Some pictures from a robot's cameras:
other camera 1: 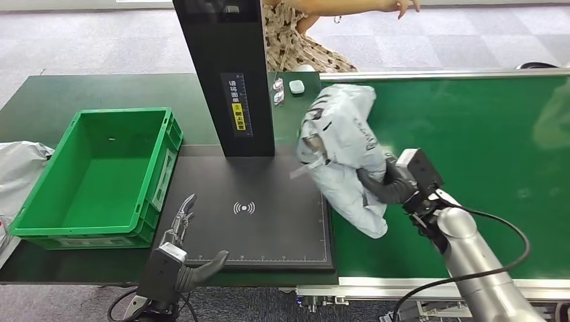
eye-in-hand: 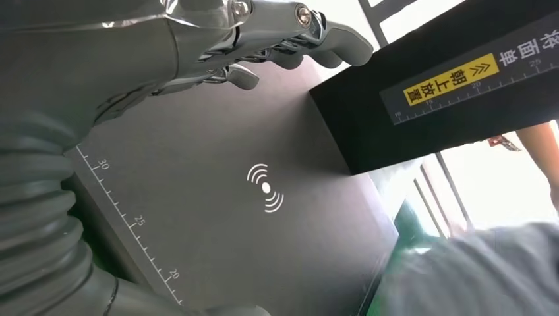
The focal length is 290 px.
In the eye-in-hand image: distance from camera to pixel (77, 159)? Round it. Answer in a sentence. Pixel (77, 159) sits 22 centimeters from the camera.
